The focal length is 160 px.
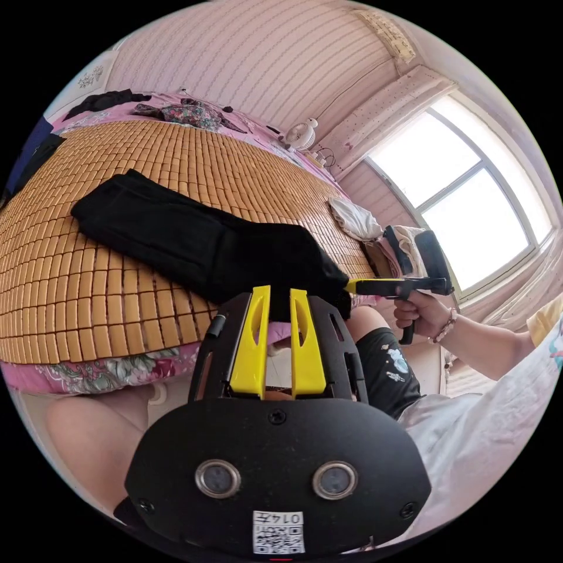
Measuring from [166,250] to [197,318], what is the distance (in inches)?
4.39

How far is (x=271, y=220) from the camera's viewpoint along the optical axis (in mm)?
411

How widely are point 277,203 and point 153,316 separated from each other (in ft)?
1.47

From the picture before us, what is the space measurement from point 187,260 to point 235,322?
18.7 centimetres

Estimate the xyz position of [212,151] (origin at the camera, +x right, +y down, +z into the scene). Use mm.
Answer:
(-242, -455, 413)

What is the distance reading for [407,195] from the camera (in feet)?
4.35

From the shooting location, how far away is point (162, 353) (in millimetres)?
161

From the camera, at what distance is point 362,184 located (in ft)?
4.94

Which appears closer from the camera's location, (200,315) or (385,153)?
(200,315)

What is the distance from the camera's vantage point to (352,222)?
27.91 inches

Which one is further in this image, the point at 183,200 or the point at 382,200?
the point at 382,200

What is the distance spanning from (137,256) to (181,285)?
3.16 inches

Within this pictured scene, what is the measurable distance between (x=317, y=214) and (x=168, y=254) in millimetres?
559

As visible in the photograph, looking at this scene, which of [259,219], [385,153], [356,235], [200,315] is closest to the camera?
[200,315]

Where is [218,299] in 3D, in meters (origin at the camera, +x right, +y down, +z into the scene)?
(-0.094, 0.018, 0.227)

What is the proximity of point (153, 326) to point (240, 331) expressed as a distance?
0.541 feet

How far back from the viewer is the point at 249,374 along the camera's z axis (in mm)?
64

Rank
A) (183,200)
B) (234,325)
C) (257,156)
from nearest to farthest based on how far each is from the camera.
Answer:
(234,325) → (183,200) → (257,156)

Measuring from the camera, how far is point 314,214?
0.59m

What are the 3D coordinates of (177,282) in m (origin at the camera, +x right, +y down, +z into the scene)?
(-0.152, -0.006, 0.208)

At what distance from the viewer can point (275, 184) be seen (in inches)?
21.08

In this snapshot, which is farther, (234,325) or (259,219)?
(259,219)

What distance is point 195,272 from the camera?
220 mm
